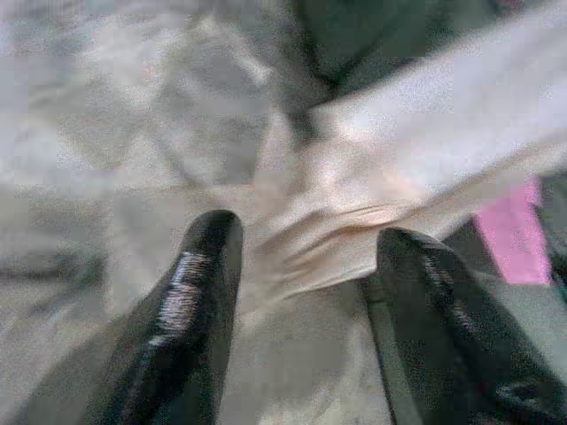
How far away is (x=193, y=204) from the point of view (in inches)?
32.24

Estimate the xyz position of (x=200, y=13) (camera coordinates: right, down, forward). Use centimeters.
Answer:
(-24.7, -57.8, 102.8)

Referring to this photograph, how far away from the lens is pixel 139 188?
0.76 m

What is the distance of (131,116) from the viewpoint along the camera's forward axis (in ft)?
2.62

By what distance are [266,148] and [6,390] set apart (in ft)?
2.47

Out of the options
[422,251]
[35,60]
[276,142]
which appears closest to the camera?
[422,251]

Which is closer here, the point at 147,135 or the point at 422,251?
the point at 422,251

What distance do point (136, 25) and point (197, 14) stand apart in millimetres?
211

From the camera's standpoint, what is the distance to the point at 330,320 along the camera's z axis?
0.96 metres

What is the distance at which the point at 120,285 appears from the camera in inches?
26.01

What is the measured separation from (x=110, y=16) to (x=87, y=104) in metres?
0.25

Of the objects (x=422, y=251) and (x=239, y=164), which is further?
(x=239, y=164)

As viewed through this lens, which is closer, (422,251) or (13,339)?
(422,251)

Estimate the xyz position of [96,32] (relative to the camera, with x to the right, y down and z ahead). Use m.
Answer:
(-0.436, -0.415, 0.813)

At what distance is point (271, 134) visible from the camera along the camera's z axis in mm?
1052

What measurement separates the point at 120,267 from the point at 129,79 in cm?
44.3

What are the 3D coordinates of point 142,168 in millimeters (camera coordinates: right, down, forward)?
(-314, -96, 779)

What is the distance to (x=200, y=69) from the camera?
952 mm

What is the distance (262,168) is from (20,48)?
59.0 cm

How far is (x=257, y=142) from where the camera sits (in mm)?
1002

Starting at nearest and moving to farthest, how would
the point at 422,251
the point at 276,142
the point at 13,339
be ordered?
the point at 422,251
the point at 13,339
the point at 276,142

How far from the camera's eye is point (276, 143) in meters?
1.05

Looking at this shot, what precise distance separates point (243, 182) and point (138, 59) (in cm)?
38.5
